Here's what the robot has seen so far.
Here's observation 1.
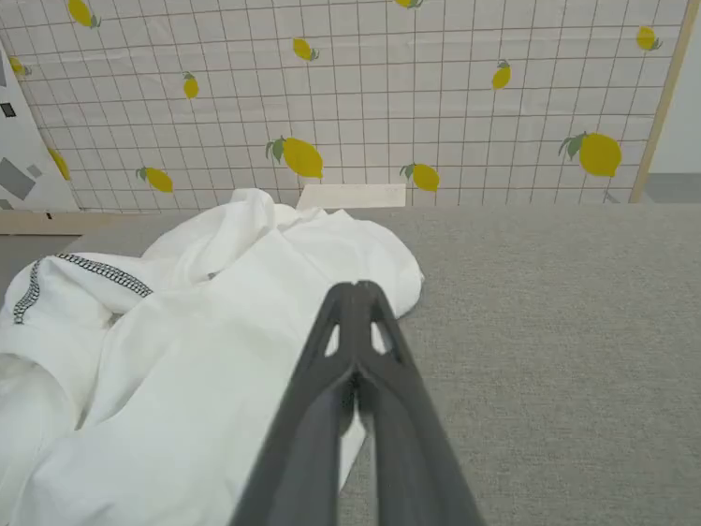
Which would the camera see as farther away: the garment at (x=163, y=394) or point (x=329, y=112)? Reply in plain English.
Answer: Looking at the garment at (x=163, y=394) and point (x=329, y=112), the one further back is point (x=329, y=112).
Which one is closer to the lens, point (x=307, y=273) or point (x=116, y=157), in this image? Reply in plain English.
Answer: From the camera's viewpoint, the closer of point (x=307, y=273) and point (x=116, y=157) is point (x=307, y=273).
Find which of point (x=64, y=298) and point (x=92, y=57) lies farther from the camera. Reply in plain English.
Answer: Out of point (x=64, y=298) and point (x=92, y=57), the one further from the camera is point (x=92, y=57).
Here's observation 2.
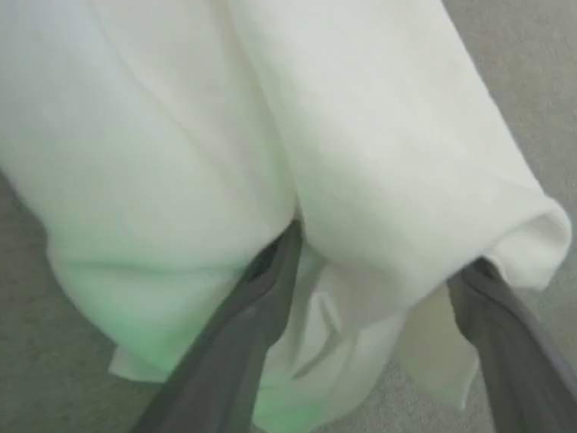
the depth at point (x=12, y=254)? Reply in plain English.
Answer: The distance between the camera and point (x=12, y=254) comes out to 0.106 m.
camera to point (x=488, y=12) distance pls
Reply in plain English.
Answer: Point (x=488, y=12) has a depth from the camera of 0.207 m.
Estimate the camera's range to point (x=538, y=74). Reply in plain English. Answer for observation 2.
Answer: From the look of it, point (x=538, y=74) is 0.215 m from the camera.
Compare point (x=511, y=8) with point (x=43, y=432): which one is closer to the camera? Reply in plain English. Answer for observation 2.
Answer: For point (x=511, y=8) versus point (x=43, y=432), closer to the camera is point (x=43, y=432).
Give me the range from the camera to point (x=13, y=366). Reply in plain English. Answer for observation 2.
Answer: The camera depth at point (x=13, y=366) is 0.102 m.
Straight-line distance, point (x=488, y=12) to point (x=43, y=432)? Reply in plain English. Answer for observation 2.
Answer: The Euclidean distance from point (x=488, y=12) to point (x=43, y=432) measures 0.276 m.
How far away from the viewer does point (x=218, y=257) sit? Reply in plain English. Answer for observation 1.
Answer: From the look of it, point (x=218, y=257) is 0.276 m from the camera.
